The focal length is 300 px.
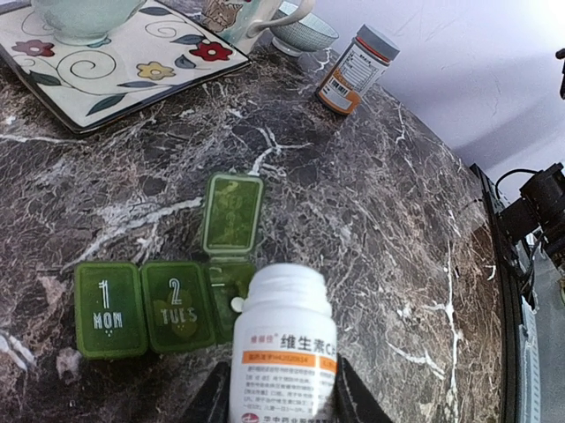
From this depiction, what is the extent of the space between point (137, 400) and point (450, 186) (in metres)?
0.466

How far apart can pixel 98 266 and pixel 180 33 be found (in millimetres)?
271

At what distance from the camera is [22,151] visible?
0.452 feet

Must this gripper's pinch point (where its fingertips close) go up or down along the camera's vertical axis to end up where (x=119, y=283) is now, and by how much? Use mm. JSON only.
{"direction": "up", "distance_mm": 25}

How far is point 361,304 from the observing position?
0.197 m

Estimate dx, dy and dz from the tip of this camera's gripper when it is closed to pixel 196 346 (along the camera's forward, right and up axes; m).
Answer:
(0.021, -0.035, -0.001)

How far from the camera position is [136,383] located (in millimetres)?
110

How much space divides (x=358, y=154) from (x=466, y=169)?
36.1 cm

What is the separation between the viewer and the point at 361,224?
0.807 ft

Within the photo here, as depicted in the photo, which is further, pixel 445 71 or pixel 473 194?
pixel 445 71

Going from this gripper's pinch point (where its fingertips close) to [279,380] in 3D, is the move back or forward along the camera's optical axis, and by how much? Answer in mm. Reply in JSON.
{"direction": "back", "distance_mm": 25}

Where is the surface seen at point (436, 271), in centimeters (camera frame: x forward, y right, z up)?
(26.4, 15.8, -5.8)

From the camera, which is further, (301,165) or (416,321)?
(301,165)

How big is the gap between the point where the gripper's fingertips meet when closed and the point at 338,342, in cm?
9.1

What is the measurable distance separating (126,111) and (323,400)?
191 mm

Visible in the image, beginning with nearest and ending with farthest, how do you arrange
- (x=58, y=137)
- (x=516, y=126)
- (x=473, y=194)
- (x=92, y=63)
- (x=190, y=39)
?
1. (x=58, y=137)
2. (x=92, y=63)
3. (x=190, y=39)
4. (x=473, y=194)
5. (x=516, y=126)

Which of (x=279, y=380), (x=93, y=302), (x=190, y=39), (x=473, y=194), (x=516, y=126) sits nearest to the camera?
(x=279, y=380)

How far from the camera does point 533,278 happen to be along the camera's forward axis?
15.59 inches

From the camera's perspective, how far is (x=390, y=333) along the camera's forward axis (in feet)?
0.635

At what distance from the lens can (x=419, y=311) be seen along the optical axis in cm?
22.1

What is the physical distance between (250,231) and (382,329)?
0.121 m

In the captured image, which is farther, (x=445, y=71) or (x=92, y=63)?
(x=445, y=71)

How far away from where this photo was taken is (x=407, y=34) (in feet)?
1.654

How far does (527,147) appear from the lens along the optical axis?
509mm

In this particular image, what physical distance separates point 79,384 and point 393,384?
183mm

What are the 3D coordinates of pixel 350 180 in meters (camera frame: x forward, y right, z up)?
(0.277, 0.071, 0.031)

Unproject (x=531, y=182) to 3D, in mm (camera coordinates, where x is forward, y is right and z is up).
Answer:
(361, 407, 48)
